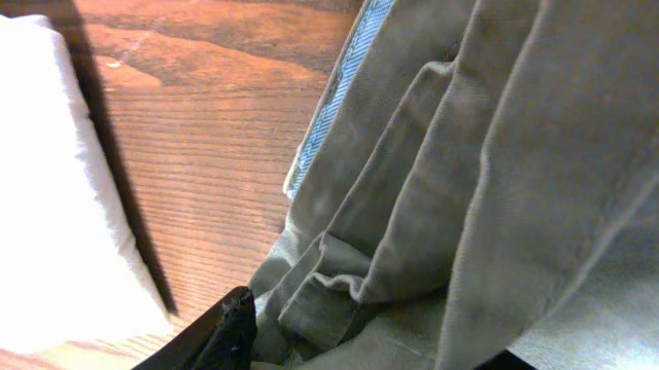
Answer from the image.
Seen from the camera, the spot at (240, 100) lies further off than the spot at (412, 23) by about 27 mm.
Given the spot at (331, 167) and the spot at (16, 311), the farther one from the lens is the spot at (16, 311).
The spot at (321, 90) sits 114 mm from the camera.
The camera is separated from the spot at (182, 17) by 123 mm.
